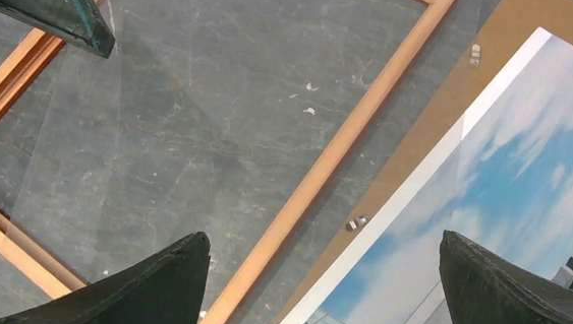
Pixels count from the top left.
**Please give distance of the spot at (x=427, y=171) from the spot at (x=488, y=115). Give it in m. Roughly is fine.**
0.08 m

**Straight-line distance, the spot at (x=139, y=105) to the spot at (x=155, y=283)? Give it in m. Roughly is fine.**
0.37 m

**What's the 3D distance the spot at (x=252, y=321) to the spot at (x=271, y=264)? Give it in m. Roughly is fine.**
0.05 m

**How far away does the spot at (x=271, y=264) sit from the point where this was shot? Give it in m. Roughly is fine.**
0.37 m

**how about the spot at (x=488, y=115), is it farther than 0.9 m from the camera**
No

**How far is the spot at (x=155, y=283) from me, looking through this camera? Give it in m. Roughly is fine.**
0.11 m

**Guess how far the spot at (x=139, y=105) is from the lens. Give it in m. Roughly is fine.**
0.44 m

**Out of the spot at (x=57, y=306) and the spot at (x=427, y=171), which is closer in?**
The spot at (x=57, y=306)

